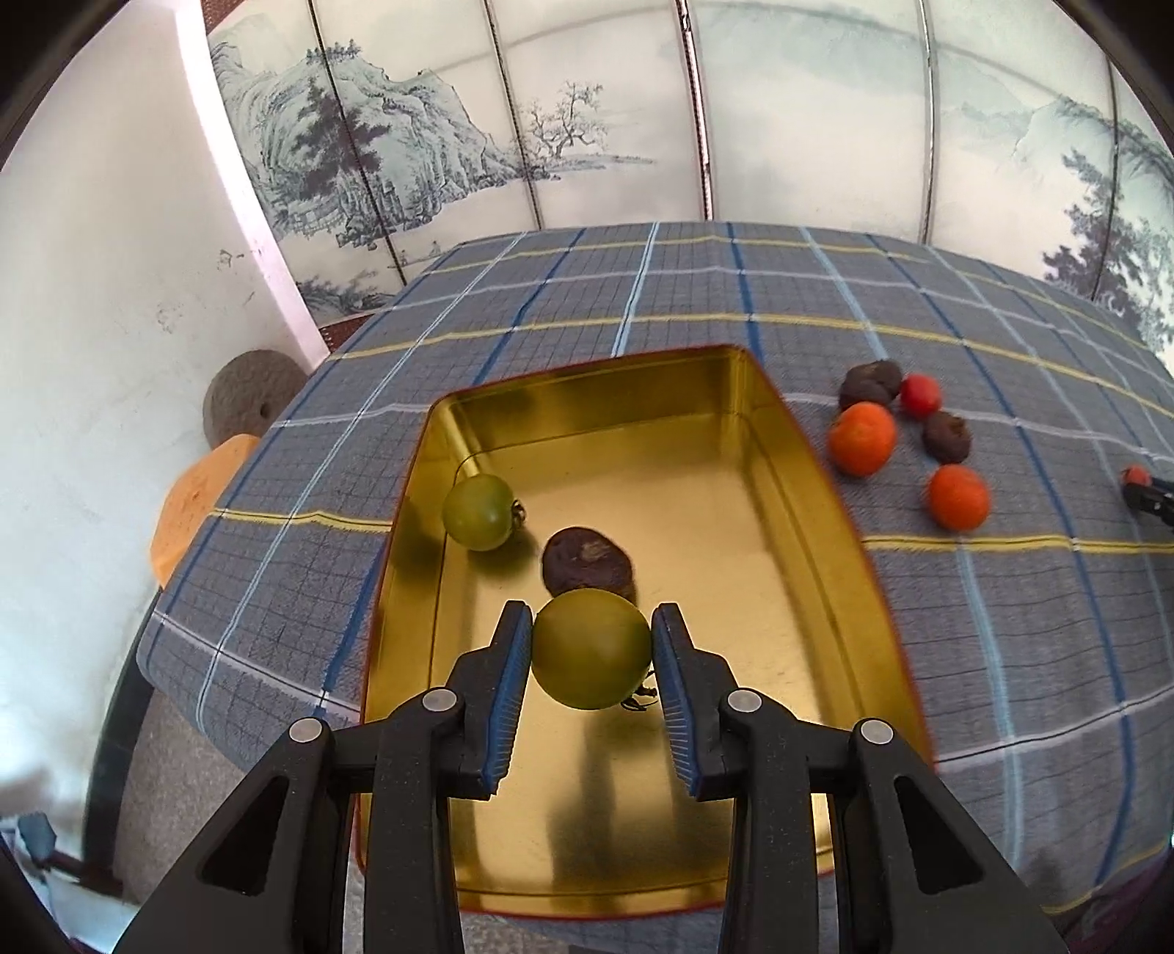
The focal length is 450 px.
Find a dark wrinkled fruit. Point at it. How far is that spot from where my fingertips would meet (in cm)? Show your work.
Where the fingertips would meet: at (587, 614), depth ≈ 13.1 cm
Dark wrinkled fruit: at (580, 558), depth ≈ 17.9 cm
Ahead = object depth - fingertip depth = 17.9 - 13.1 = 4.8 cm
Right of the fingertips ≈ -0.3 cm
Down from the fingertips ≈ -1.0 cm
Total distance = √(ahead² + right² + down²) = √(4.8² + (-0.3)² + (-1.0)²) = 4.9 cm
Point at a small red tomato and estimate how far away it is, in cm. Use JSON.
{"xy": [919, 389], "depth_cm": 21.7}
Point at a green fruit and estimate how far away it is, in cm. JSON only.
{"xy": [593, 641], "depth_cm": 10.6}
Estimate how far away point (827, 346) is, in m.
0.294
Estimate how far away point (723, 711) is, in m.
0.071
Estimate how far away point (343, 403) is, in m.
0.357
